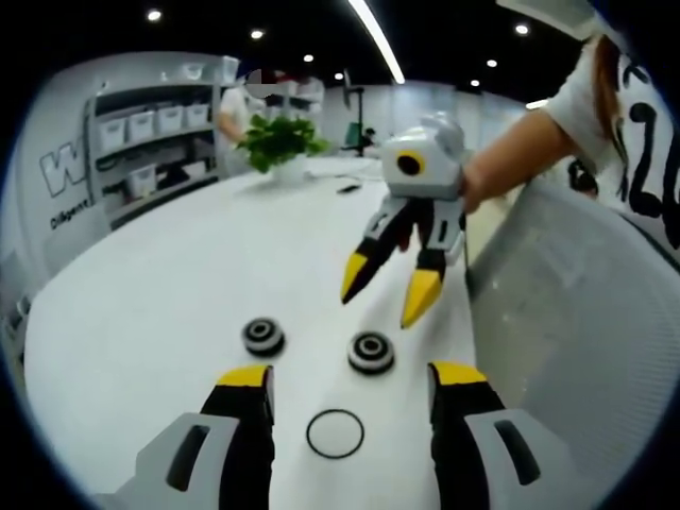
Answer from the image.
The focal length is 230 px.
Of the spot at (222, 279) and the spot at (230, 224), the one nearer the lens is the spot at (222, 279).
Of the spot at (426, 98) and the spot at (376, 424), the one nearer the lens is the spot at (376, 424).
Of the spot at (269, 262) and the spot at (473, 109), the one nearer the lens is the spot at (269, 262).
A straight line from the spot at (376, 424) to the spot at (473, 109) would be 570.7 centimetres long.
